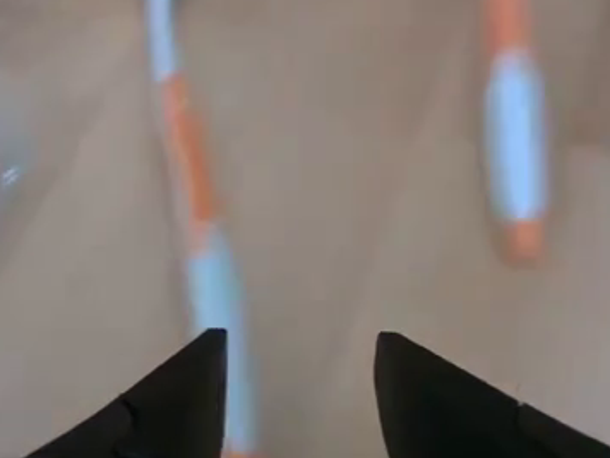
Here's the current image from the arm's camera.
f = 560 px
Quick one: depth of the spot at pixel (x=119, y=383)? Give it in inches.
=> The camera is 5.4 in from the spot at pixel (x=119, y=383).
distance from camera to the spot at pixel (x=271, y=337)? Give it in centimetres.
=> About 15.1 cm from the camera.
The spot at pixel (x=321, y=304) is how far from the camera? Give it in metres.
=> Looks like 0.157 m.
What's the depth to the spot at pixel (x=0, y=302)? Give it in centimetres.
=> 14.0 cm.
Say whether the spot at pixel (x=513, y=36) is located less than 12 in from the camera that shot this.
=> yes
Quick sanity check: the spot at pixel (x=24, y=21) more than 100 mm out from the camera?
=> yes
